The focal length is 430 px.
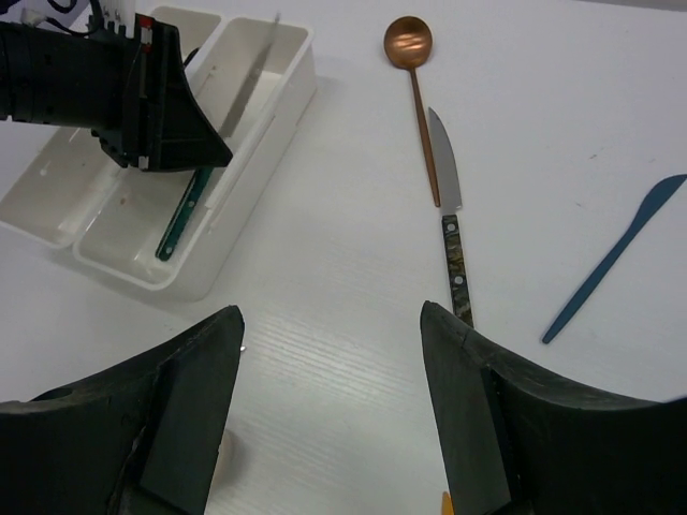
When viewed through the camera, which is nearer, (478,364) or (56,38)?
(478,364)

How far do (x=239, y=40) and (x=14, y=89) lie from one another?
0.237 m

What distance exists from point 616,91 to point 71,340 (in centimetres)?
53.1

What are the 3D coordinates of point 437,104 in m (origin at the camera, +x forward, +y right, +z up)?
(0.404, 0.088, 0.149)

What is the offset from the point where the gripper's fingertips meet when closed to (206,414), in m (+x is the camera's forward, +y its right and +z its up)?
(-0.038, -0.031, -0.021)

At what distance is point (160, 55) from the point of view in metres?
0.273

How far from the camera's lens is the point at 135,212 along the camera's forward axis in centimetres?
37.0

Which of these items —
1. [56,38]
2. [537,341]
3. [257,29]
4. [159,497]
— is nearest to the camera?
[159,497]

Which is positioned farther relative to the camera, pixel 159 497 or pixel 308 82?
pixel 308 82

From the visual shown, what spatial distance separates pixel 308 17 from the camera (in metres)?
0.484

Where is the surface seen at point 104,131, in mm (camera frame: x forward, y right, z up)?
(297, -170, 91)

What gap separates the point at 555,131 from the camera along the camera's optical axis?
14.66 inches

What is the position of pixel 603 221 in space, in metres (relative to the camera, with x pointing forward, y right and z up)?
(0.332, 0.204, 0.031)

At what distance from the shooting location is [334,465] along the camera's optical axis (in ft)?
0.955

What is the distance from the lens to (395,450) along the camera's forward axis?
0.289 meters

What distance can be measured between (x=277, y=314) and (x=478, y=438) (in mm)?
269

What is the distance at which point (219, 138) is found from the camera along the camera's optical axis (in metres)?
0.347

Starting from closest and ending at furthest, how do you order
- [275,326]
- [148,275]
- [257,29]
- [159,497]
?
[159,497]
[275,326]
[148,275]
[257,29]

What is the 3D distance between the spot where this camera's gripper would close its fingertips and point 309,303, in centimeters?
19.5

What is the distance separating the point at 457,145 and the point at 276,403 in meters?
0.268

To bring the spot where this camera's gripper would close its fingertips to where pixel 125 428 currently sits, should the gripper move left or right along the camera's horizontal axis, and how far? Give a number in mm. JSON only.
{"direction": "left", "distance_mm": 32}

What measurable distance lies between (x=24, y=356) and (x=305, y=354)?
0.822ft

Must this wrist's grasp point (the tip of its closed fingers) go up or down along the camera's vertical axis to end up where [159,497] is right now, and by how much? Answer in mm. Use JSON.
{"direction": "down", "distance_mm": 28}

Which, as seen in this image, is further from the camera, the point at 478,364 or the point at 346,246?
the point at 346,246

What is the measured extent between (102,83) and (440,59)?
31.2 centimetres

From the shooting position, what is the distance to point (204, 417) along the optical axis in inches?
4.33

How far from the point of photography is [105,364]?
0.349 metres
